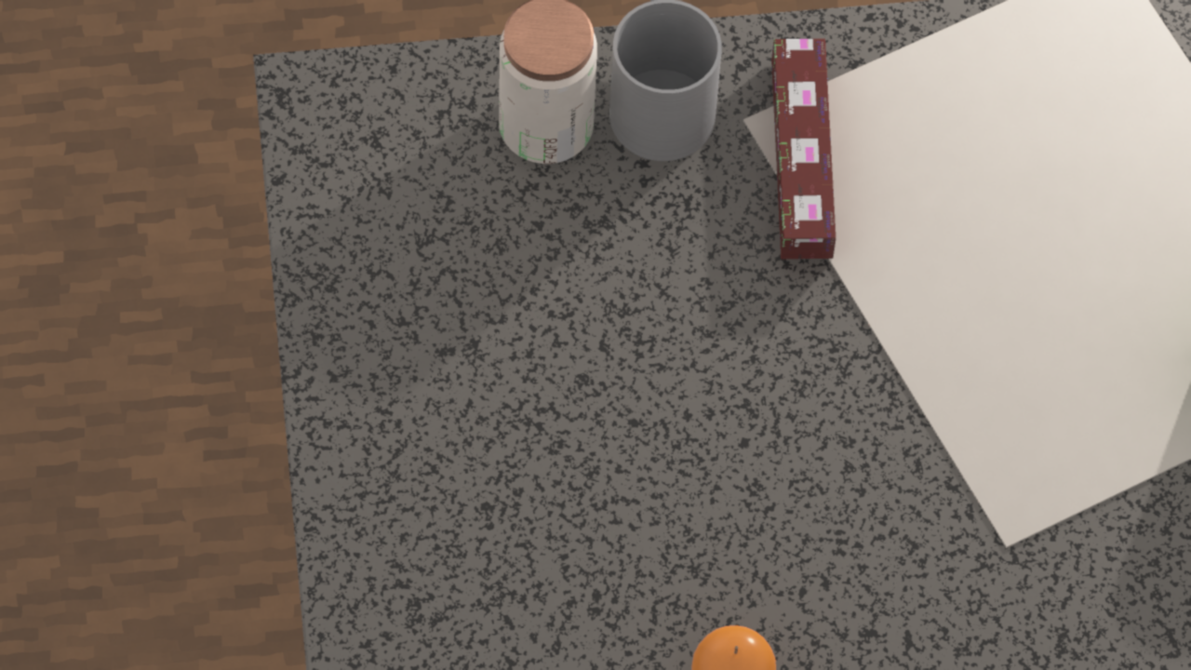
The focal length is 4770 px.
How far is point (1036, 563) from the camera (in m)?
3.73
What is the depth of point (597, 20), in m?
4.90
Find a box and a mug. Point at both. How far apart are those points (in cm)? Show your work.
Box: pixel (803, 149), depth ≈ 384.6 cm
Mug: pixel (664, 79), depth ≈ 391.2 cm
Difference in the image plane ≈ 12.6 cm
Depth difference = 391.2 − 384.6 = 6.6 cm
Distance = √(difference in the image plane² + depth difference²) = √(12.6² + 6.6²) = 14.2 cm
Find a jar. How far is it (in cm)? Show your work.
Pixel: (547, 81)
Edge pixels: (500, 81), (595, 82)
Span in the image = √((595 − 500)² + (82 − 81)²) = 95 px
Actual span ≈ 7.5 cm
Depth = focal length × actual span / span in the image = 4770 × 7.5 / 95 = 376.6 cm
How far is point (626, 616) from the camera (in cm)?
369.7
